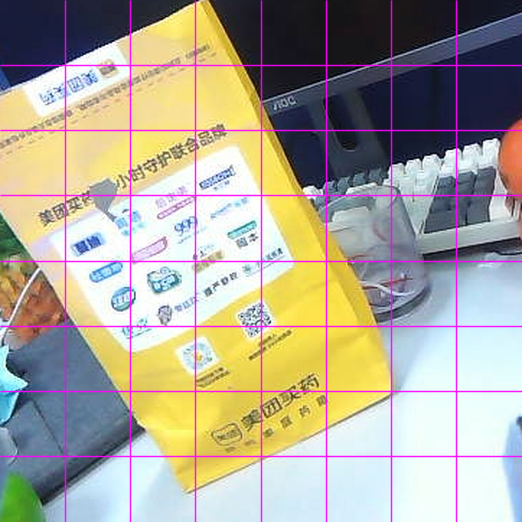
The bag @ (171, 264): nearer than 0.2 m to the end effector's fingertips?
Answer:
no
